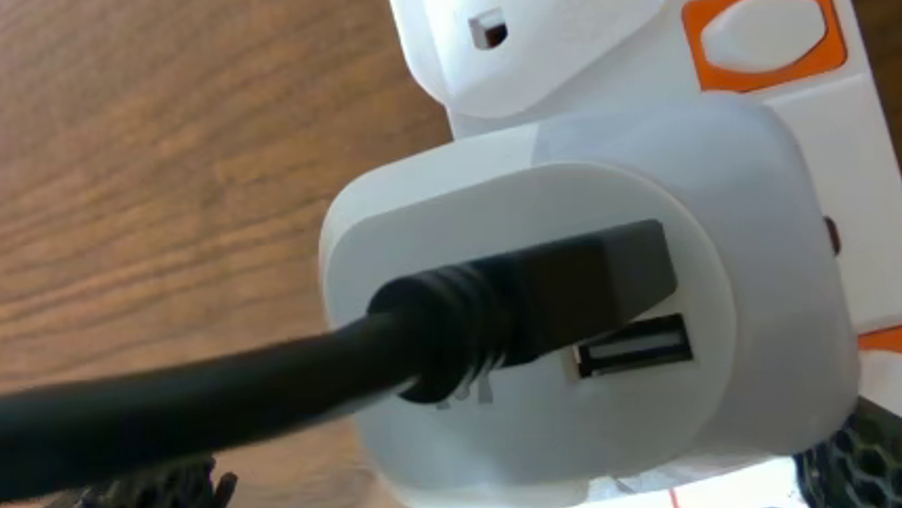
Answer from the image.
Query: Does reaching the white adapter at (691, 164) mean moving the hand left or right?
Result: right
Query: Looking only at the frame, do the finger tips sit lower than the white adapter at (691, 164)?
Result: yes
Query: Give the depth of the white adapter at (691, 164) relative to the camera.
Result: about 7.4 centimeters
